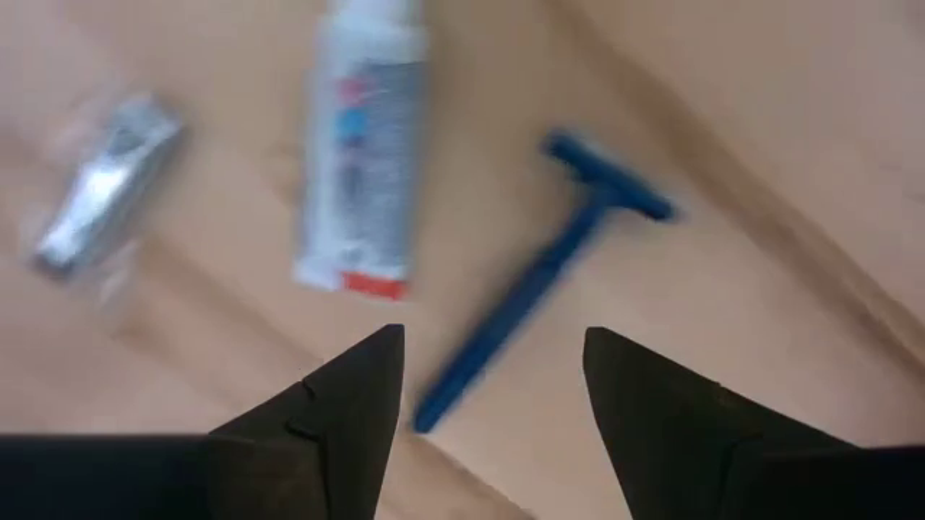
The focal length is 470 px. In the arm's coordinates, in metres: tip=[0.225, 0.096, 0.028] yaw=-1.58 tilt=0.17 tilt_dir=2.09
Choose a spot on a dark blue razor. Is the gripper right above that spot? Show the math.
Dark blue razor: pixel (542, 275)
Spot straight below the gripper: (513, 268)
Error right in the image ≈ 0.008 m
Error up in the image ≈ 0.001 m
Image right, in the arm's axes = (cos(yaw), sin(yaw)) = (cos(-1.58), sin(-1.58)) = (-0.009, -1.000)
Image up, in the arm's axes = (-sin(yaw), cos(yaw)) = (1.000, -0.009)
Move = error right × image right + error up × image up = 0.008 × (-0.009, -1.000) + 0.001 × (1.000, -0.009) = (0.001, -0.008) m
New position = tip + move = (0.225, 0.096) + (0.001, -0.008) = (0.226, 0.088) m
Length of the move = √(0.001² + (-0.008)²) = 0.008 m
Lined up (within 0.02 m)? 0.008 < 0.02, so yes
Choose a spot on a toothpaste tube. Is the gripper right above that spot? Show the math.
Toothpaste tube: pixel (363, 145)
Spot straight below the gripper: (513, 268)
Error right in the image ≈ -0.039 m
Error up in the image ≈ 0.039 m
Image right, in the arm's axes = (cos(yaw), sin(yaw)) = (cos(-1.58), sin(-1.58)) = (-0.009, -1.000)
Image up, in the arm's axes = (-sin(yaw), cos(yaw)) = (1.000, -0.009)
Move = error right × image right + error up × image up = -0.039 × (-0.009, -1.000) + 0.039 × (1.000, -0.009) = (0.039, 0.039) m
New position = tip + move = (0.225, 0.096) + (0.039, 0.039) = (0.264, 0.135) m
Length of the move = √(0.039² + 0.039²) = 0.055 m
Lined up (within 0.02 m)? 0.055 ≥ 0.02, so no
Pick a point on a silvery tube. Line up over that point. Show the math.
Silvery tube: pixel (101, 189)
Spot straight below the gripper: (513, 268)
Error right in the image ≈ -0.125 m
Error up in the image ≈ 0.022 m
Image right, in the arm's axes = (cos(yaw), sin(yaw)) = (cos(-1.58), sin(-1.58)) = (-0.009, -1.000)
Image up, in the arm's axes = (-sin(yaw), cos(yaw)) = (1.000, -0.009)
Move = error right × image right + error up × image up = -0.125 × (-0.009, -1.000) + 0.022 × (1.000, -0.009) = (0.023, 0.125) m
New position = tip + move = (0.225, 0.096) + (0.023, 0.125) = (0.248, 0.221) m
Length of the move = √(0.023² + 0.125²) = 0.127 m
Lined up already (within 0.02 m)? 0.127 ≥ 0.02, so no
